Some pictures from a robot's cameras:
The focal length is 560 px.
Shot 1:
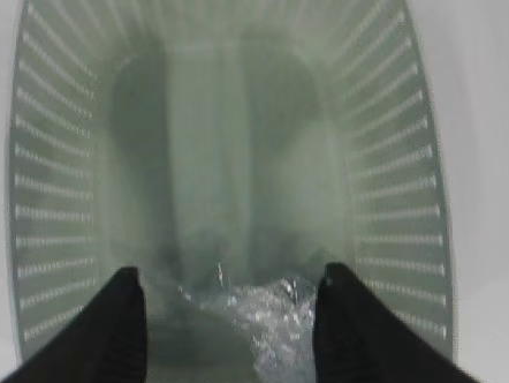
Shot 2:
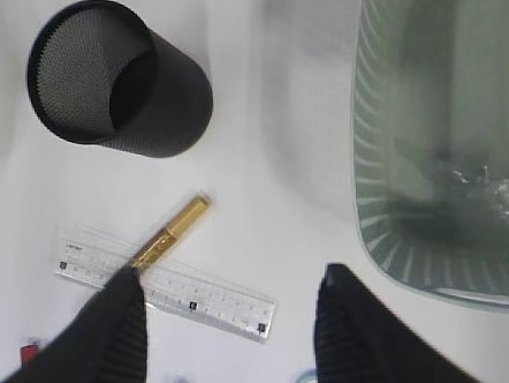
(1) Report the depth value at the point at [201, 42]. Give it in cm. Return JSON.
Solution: {"result_cm": 41.0}
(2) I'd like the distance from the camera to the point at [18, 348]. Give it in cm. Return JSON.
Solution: {"result_cm": 44.2}
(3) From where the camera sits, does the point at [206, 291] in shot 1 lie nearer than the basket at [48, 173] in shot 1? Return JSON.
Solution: {"result": false}
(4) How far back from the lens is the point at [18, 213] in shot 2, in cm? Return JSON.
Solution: {"result_cm": 44.7}
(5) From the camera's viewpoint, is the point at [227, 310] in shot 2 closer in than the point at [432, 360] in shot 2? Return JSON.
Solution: {"result": false}
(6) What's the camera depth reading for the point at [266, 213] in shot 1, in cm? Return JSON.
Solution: {"result_cm": 29.2}
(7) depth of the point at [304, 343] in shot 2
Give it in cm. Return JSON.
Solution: {"result_cm": 38.6}
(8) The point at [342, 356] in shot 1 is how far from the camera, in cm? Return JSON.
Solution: {"result_cm": 10.2}
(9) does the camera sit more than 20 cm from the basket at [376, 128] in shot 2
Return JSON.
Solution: {"result": true}
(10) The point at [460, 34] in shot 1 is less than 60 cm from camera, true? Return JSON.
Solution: {"result": true}
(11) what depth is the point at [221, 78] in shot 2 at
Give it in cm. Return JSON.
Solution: {"result_cm": 40.5}
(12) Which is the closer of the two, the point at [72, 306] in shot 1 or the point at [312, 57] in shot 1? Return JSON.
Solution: {"result": "point at [72, 306] in shot 1"}
